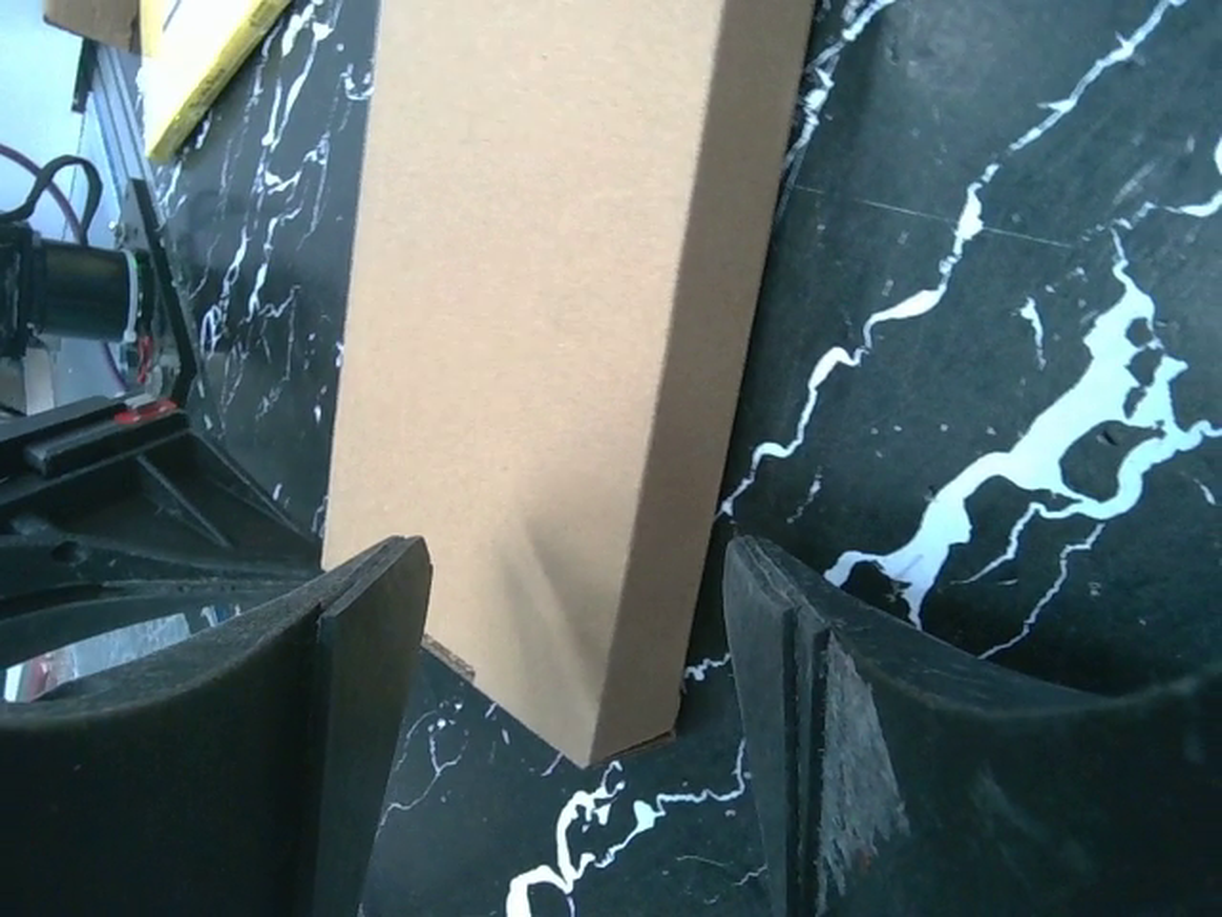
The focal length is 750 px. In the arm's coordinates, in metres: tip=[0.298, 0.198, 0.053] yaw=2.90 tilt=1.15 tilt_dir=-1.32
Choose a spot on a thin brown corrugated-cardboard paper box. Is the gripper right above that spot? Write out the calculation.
Thin brown corrugated-cardboard paper box: at (569, 172)
Where the gripper would land: (599, 548)
Offset right in the image ~ -0.005 m
Offset up in the image ~ 0.079 m
Image right, in the arm's axes = (cos(yaw), sin(yaw)) = (cos(2.90), sin(2.90)) = (-0.971, 0.239)
Image up, in the arm's axes = (-sin(yaw), cos(yaw)) = (-0.239, -0.971)
Move = offset right * image right + offset up * image up = -0.005 * (-0.971, 0.239) + 0.079 * (-0.239, -0.971) = (-0.014, -0.078) m
New position = tip + move = (0.298, 0.198) + (-0.014, -0.078) = (0.284, 0.120) m
Length of the move = sqrt((-0.014)**2 + (-0.078)**2) = 0.079 m
Lined up (within 0.02 m)? 0.079 >= 0.02, so no
